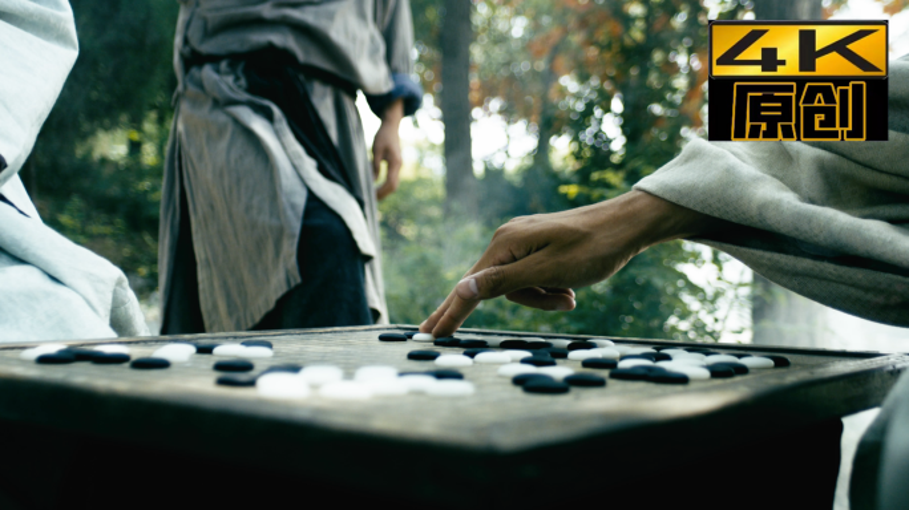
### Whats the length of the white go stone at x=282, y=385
~0.022 m

